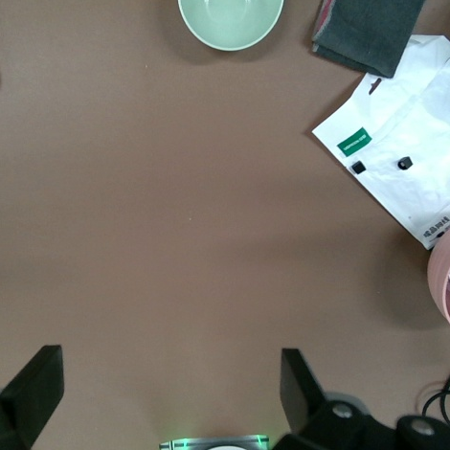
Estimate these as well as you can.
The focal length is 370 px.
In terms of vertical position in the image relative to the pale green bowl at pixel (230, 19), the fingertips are further down.
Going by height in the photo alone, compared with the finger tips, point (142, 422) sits lower.
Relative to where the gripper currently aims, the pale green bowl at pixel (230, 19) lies 5.2 cm to the right and 27.5 cm up.
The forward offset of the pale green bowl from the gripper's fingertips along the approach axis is 32.7 cm.
